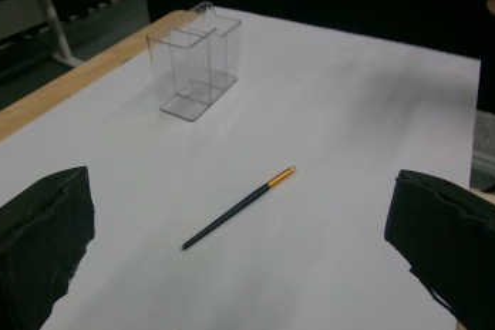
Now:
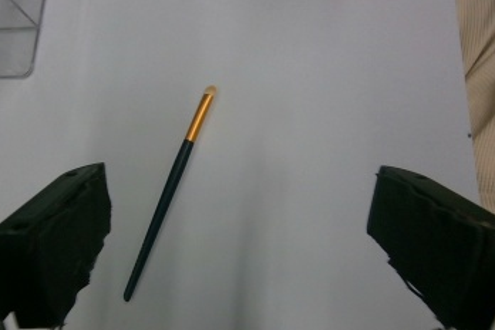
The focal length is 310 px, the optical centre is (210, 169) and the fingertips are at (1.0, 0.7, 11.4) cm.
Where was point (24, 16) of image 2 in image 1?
[208, 96]
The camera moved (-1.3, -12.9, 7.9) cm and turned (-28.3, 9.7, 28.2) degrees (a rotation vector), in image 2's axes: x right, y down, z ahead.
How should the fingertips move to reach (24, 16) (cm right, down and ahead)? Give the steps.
Match in image 1: (208, 96)
Lens distortion: small
Without the rotation = (208, 96) rotated by (28.3, -9.7, -28.2) degrees = (56, -74)
Disparity in y = -74 − 16 = -90 px
Pixels from centre = -74 − 169 = -243 px
Depth = (focal length × move down − pixels from centre × move ahead) ÷ disparity = (310 × (-12.9) − (-243) × 7.9) ÷ (-90) = (-3999 − (-1919.7)) ÷ (-90) = -2079.3 ÷ (-90) = 23.1 cm
Right of the camera ≈ -14.0 cm
Down from the camera ≈ -11.6 cm
Offset = (right, down, depth) − fingertips = (-14.0, -11.6, 23.1) − (1.0, 0.7, 11.4) = (-15.0, -12.3, 11.7) cm
Would closing now pinch that exact spot? no
